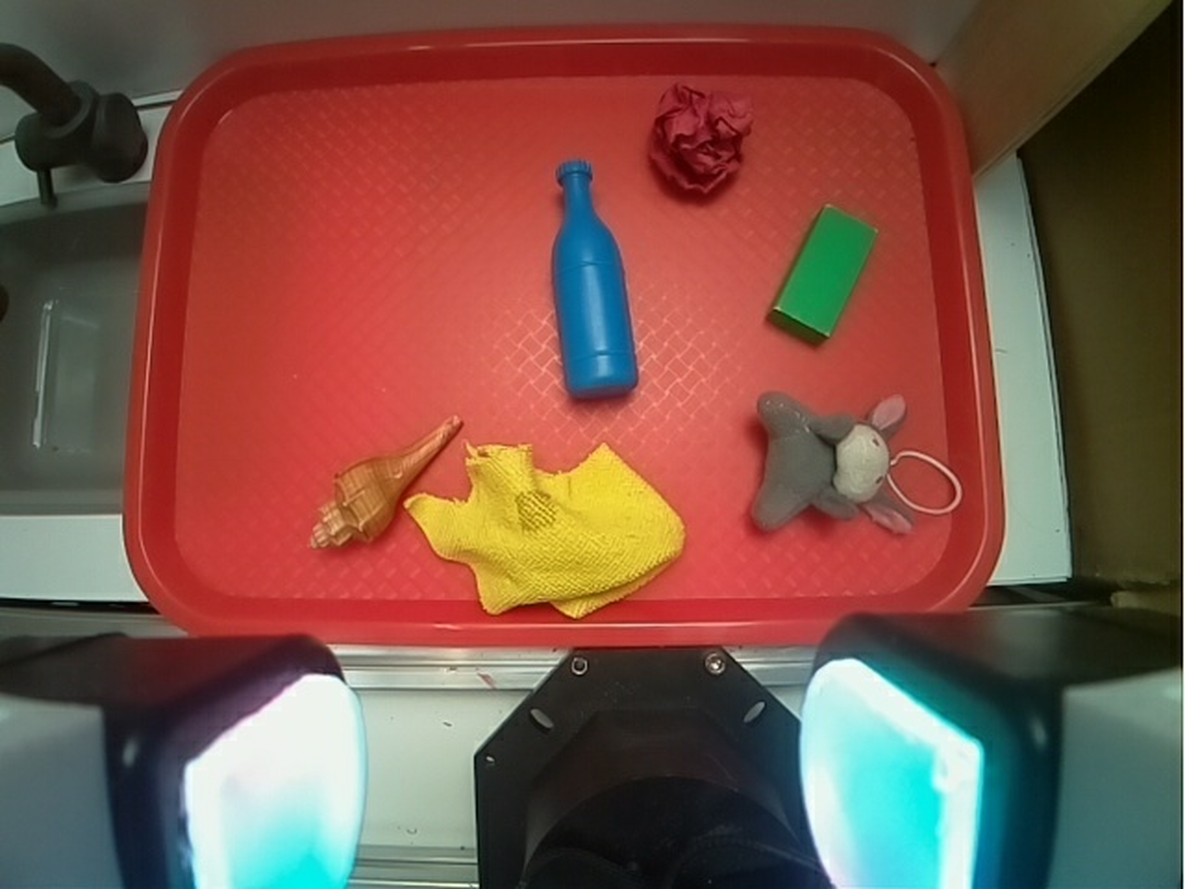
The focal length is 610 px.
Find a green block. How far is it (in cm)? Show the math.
Location: (824, 273)
Edges: (793, 260), (853, 290)
Size in the image = sqrt((853 - 793)^2 + (290 - 260)^2) = 67 px
Physical size: about 3.1 cm
Distance = focal length * physical size / size in the image = 610 * 3.1 / 67 = 28.2 cm
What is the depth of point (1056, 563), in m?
0.287
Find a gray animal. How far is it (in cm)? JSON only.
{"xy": [815, 465], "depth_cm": 26.3}
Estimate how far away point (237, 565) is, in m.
0.295
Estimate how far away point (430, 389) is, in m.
0.300
